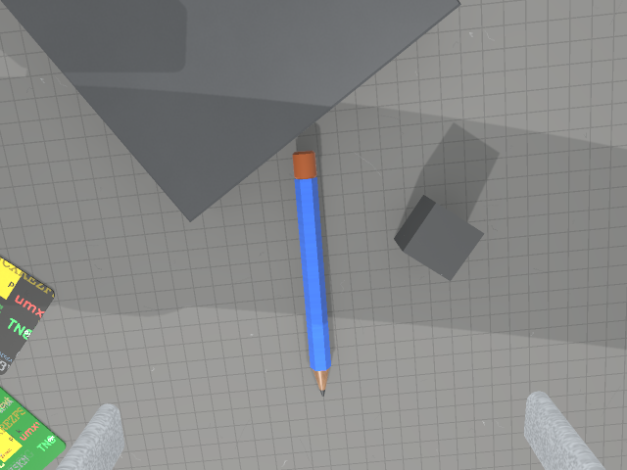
The distance from the camera to the box at pixel (218,73) is 18 centimetres.
Measured point to point, the box at pixel (218,73) and the cube at pixel (437,238) are 11 centimetres apart.
The segment joining the spot at pixel (120,193) and the pencil at pixel (313,264) has a length of 9 centimetres.
The z-distance from the camera to the cube at pixel (437,238) is 21 centimetres.
The range offset of the pencil at pixel (313,264) beyond the spot at pixel (401,47) is 5 centimetres.
The spot at pixel (395,456) sits 26 centimetres from the camera.
The camera's distance to the spot at pixel (552,193) comes out to 23 centimetres.
In camera coordinates, the spot at pixel (101,93) has a depth of 18 centimetres.
